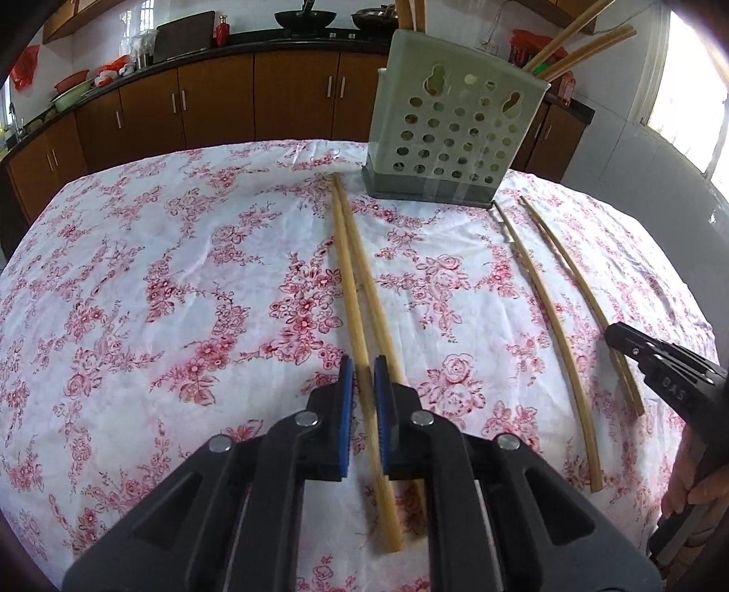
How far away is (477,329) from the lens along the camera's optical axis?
151mm

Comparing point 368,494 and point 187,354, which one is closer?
point 368,494

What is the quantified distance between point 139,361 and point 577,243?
0.397 meters

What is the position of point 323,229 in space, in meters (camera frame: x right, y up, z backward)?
(-0.027, 0.046, -0.188)

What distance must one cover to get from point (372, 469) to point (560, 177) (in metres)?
2.051

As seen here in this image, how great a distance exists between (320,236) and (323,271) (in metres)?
0.033

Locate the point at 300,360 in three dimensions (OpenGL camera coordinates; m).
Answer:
(-0.029, -0.030, -0.127)

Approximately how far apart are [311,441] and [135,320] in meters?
0.131

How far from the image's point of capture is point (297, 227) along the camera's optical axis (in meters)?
0.186

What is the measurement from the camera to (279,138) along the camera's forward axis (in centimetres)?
113.3

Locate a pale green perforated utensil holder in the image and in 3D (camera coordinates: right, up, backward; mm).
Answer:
(456,132), at (72, 126, -179)

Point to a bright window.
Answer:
[684,82]

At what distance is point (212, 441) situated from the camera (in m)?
0.060

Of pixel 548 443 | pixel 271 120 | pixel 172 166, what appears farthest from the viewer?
pixel 271 120

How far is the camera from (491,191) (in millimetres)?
231

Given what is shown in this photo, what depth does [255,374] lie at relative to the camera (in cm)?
11.9

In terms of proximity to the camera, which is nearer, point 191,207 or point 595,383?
point 595,383

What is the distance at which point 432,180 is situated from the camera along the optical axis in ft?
0.706

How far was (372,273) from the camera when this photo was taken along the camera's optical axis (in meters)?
0.168
